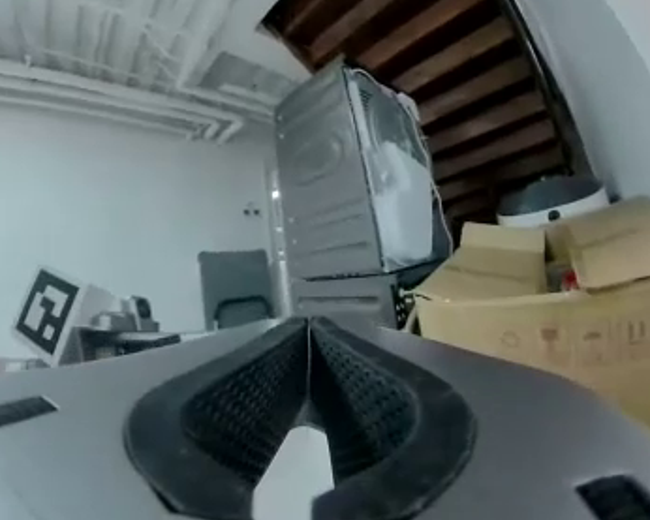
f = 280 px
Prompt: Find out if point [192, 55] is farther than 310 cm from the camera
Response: No.

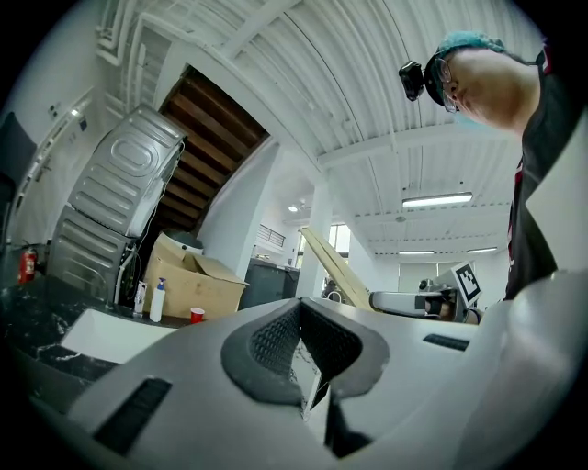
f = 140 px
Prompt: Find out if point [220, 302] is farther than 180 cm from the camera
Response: No.

